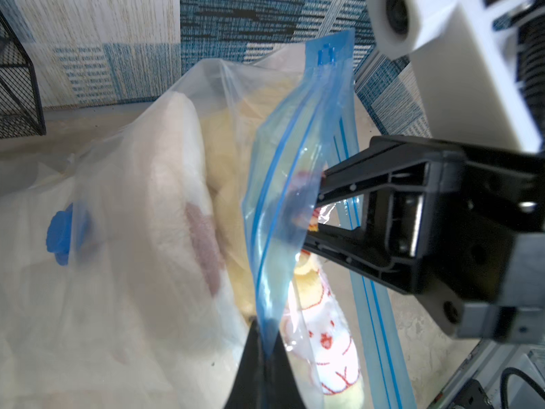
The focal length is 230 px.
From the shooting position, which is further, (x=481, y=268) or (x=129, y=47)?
(x=129, y=47)

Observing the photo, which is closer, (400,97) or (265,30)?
(265,30)

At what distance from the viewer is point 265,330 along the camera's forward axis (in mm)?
83

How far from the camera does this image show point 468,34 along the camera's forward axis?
8.1 centimetres

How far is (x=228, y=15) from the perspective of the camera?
1.344ft

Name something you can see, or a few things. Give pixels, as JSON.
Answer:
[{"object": "vacuum bag", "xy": [118, 198]}, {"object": "round blue valve cap", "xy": [63, 234]}]

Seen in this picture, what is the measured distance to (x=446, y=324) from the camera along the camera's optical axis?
0.10m

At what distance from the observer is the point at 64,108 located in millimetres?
410

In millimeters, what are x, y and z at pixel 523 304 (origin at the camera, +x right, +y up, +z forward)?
(86, -32, 81)

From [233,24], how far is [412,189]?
47.7 centimetres

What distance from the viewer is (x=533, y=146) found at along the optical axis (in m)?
0.08

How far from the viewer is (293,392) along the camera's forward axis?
0.06m

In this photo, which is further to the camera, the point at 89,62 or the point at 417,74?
the point at 89,62

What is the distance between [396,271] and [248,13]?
1.618 feet

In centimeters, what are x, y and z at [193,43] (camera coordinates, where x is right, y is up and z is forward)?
(-15.0, 28.6, 42.5)

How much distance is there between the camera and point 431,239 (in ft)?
0.33

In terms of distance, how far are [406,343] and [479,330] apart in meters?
0.47

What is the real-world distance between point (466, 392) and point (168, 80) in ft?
2.77
